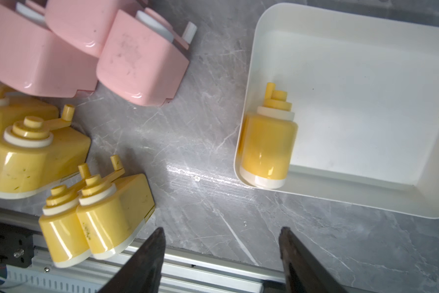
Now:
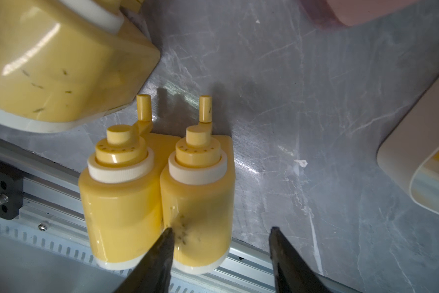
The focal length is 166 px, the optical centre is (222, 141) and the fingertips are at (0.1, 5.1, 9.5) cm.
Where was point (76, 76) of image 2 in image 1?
[30, 169]
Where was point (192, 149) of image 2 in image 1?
[88, 187]
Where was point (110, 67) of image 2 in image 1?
[49, 160]
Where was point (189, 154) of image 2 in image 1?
[88, 190]
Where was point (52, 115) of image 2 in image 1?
[23, 188]
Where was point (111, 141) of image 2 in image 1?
[53, 194]
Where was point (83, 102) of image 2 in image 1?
[38, 178]
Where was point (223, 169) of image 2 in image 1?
[111, 192]
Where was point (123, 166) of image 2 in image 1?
[59, 204]
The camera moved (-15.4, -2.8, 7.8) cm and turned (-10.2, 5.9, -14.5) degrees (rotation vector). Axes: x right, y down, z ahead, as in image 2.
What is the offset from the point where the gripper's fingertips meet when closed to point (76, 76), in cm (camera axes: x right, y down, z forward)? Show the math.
In image 1: (30, 169)
Lens distortion: small
With the camera's turn undone = (30, 169) rotated by (10.2, -5.9, 14.5) degrees = (-16, 83)
Disparity in x = -16 - 76 = -92 px
Pixels from centre = -16 - 222 = -238 px
Depth = (focal length * move right - pixels from centre * move ahead) / disparity = (166 * (-15.4) - (-238) * 7.8) / (-92) = (-2556.4 - (-1856.4)) / (-92) = -700 / (-92) = 7.6 cm
Right of the camera: about -6.7 cm
Down from the camera: about -2.8 cm
From the fingertips = (right, down, depth) - fingertips = (-6.7, -2.8, 7.6) - (0.1, 5.1, 9.5) = (-6.8, -7.9, -1.9) cm
Is that point where the fingertips would close? no
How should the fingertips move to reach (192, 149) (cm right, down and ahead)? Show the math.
In image 1: (88, 187)
Lens distortion: small
With the camera's turn undone = (88, 187) rotated by (10.2, -5.9, 14.5) degrees = (55, 120)
Disparity in x = 55 - 192 = -137 px
Pixels from centre = 55 - 222 = -167 px
Depth = (focal length * move right - pixels from centre * move ahead) / disparity = (166 * (-15.4) - (-167) * 7.8) / (-137) = (-2556.4 - (-1302.6)) / (-137) = -1253.8 / (-137) = 9.2 cm
Right of the camera = (x - centre x) * depth / focal length = (192 - 222) * 9.2 / 166 = -1.7 cm
Down from the camera = (y - centre y) * depth / focal length = (149 - 141) * 9.2 / 166 = 0.4 cm
From the fingertips = (right, down, depth) - fingertips = (-1.7, 0.4, 9.2) - (0.1, 5.1, 9.5) = (-1.8, -4.7, -0.3) cm
Is that point where the fingertips would close? no
